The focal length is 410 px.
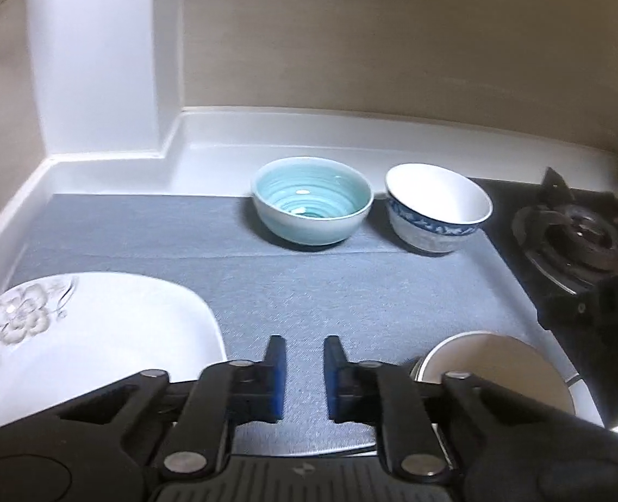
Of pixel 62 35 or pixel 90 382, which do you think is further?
pixel 62 35

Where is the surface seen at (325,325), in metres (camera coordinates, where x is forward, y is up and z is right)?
(0.332, -0.062, 0.013)

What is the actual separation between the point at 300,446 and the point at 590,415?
241 millimetres

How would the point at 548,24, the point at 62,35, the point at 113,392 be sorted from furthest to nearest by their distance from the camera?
the point at 548,24 > the point at 62,35 > the point at 113,392

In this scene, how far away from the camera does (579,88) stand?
58.2 centimetres

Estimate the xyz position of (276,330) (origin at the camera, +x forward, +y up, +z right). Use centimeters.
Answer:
(32.1, -6.4, -2.6)

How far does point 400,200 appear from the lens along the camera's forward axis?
1.249 ft

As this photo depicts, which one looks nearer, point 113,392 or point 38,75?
point 113,392

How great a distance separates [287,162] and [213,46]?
0.222 metres

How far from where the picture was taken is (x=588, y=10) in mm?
482

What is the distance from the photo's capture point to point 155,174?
0.443 metres

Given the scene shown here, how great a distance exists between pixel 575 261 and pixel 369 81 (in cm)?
38.2

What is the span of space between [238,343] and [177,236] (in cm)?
14.4

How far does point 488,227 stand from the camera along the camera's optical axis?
0.472 m

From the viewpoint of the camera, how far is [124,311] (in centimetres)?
27.8

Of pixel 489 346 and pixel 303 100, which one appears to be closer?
pixel 489 346

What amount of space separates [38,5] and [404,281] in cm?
48.4

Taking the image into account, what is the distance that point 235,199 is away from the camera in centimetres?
45.5

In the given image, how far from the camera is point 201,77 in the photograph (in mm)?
525

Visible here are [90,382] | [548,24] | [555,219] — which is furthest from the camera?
[548,24]

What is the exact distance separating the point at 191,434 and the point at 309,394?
8.77 inches

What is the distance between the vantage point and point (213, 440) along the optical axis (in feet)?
0.218

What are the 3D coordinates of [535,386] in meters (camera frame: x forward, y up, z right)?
(0.243, -0.097, 0.160)
